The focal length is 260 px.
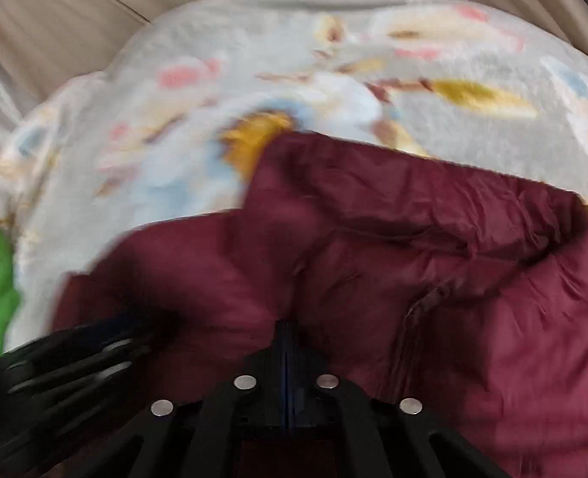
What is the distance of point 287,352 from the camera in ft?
0.32

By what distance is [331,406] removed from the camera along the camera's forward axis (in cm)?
7.0

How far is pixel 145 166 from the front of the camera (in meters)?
0.31

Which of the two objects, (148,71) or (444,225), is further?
(148,71)

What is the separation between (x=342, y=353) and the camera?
0.388 ft

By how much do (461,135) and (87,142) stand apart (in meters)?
0.60

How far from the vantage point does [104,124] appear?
1.275ft

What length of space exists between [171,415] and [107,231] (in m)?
0.32

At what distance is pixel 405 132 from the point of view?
20.4 cm

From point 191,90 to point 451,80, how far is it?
317 mm

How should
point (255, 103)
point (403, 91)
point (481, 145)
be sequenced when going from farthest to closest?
point (255, 103) → point (403, 91) → point (481, 145)

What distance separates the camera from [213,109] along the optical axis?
29.3cm

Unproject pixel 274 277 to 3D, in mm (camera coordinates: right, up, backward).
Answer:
(-10, -20, -134)

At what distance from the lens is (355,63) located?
0.831ft

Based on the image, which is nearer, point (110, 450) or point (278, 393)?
point (110, 450)

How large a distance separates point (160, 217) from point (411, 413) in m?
0.28

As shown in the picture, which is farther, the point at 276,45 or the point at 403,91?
the point at 276,45

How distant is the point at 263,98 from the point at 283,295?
24.6 cm

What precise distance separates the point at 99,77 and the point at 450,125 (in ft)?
2.14

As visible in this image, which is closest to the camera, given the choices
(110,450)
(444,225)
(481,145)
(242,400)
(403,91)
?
(110,450)

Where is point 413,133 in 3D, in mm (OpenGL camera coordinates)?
(102, 93, -201)

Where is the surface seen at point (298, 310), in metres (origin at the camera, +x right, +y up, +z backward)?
(0.002, -0.035, -0.129)

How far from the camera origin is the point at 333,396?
70 mm
